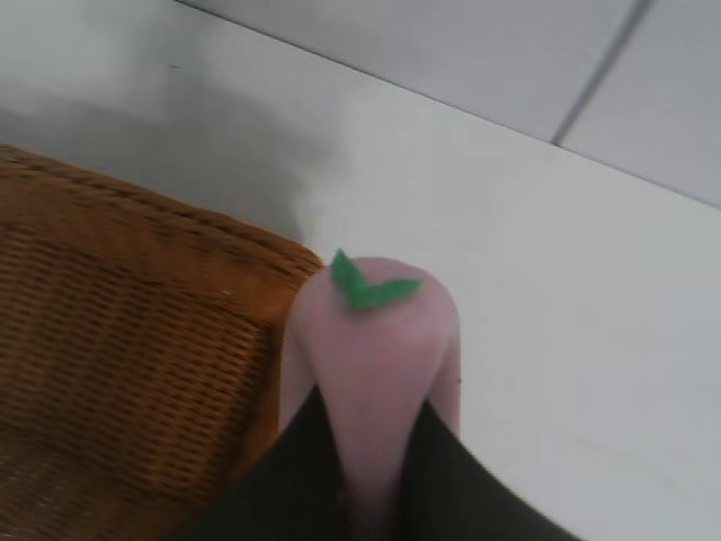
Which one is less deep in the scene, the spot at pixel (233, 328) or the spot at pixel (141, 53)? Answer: the spot at pixel (233, 328)
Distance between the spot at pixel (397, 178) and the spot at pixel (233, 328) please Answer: 13.7 centimeters
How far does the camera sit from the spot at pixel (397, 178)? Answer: 36.8 centimeters
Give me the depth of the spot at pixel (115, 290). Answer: 33.2 centimeters
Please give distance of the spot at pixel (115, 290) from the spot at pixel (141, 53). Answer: 16.0 centimeters
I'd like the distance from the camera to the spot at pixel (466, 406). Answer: 33.3 centimeters
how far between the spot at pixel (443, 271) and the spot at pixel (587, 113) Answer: 12.7 centimeters
